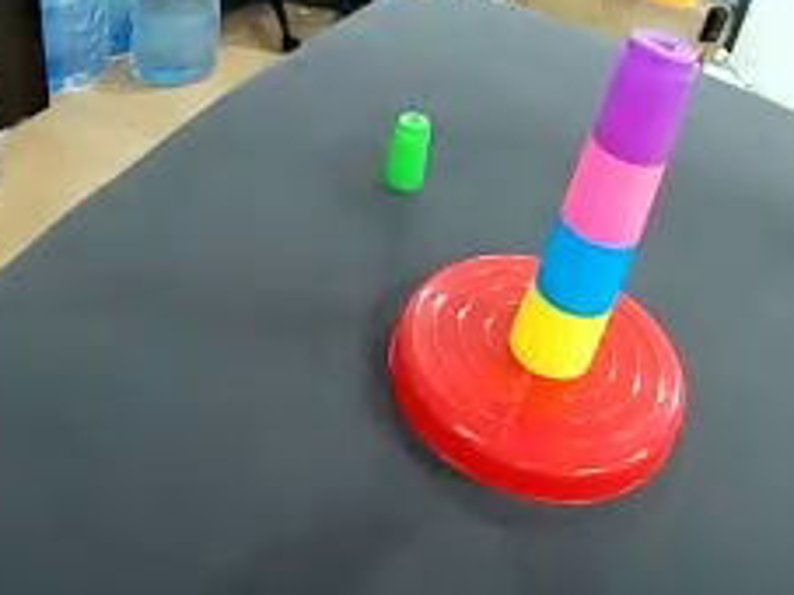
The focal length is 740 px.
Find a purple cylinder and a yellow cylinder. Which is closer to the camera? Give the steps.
Purple cylinder: pixel (652, 85), depth: about 27.1 cm
Yellow cylinder: pixel (557, 341), depth: about 37.7 cm
Comparison: 27.1 < 37.7
Closer to the camera: purple cylinder
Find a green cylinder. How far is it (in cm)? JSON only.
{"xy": [410, 138], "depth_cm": 50.6}
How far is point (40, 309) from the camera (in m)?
0.405
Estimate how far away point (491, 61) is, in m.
0.734
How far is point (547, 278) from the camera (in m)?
0.362
